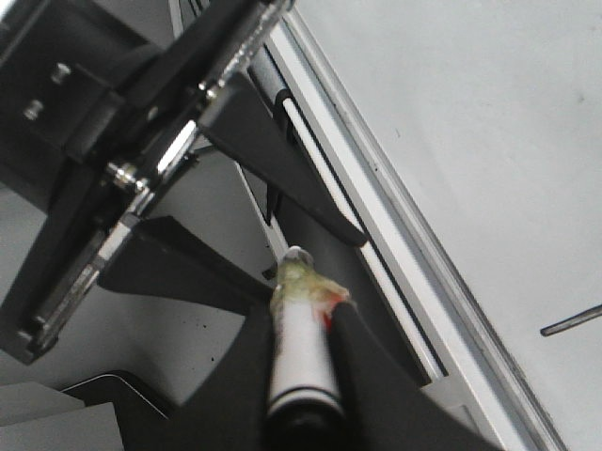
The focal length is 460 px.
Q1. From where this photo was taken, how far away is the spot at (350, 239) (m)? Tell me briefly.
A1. Estimated at 0.155 m.

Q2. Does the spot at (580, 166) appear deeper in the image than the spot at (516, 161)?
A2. Nope

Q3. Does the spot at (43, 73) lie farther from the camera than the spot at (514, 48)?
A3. Nope

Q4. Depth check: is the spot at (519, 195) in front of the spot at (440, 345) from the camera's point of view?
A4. Yep

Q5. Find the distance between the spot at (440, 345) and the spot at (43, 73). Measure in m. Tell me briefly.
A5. About 0.272 m, straight-line.

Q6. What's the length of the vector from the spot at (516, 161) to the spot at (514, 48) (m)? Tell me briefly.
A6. Close to 0.046 m.

